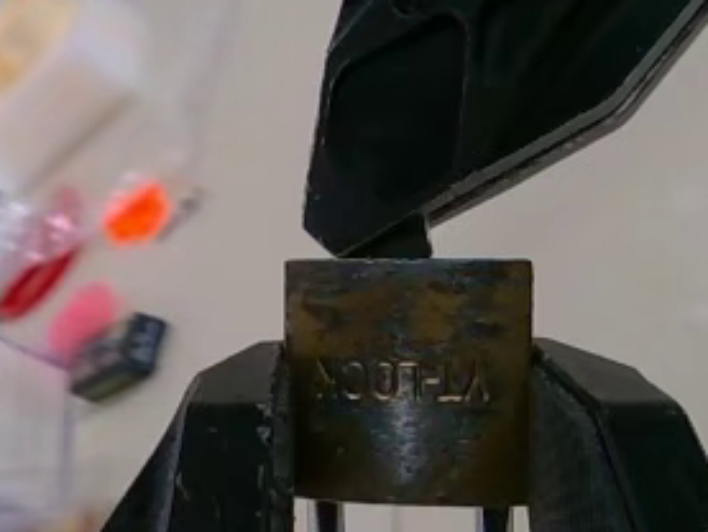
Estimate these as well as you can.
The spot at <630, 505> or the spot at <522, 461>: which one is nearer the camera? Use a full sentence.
Of the spot at <630, 505> and the spot at <522, 461>, the shallower in depth is the spot at <630, 505>.
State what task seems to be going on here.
A padlock is being gripped and held up, possibly so it can be locked or unlocked.
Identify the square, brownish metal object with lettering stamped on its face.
It looks like the body of a padlock, held upside down.
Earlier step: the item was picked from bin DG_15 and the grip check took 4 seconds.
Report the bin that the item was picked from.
The item was picked from bin DG_15.
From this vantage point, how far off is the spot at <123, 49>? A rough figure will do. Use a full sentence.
Measured from the camera, the spot at <123, 49> is 60 cm away.
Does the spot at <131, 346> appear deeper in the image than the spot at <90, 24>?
Nope
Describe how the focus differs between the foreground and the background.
The gripped object in the foreground is fairly sharp, while the items behind it on the left are blurred.
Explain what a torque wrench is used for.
A torque wrench is used to tighten a bolt or nut to a set amount of turning force.
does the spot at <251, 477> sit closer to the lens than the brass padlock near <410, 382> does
Yep
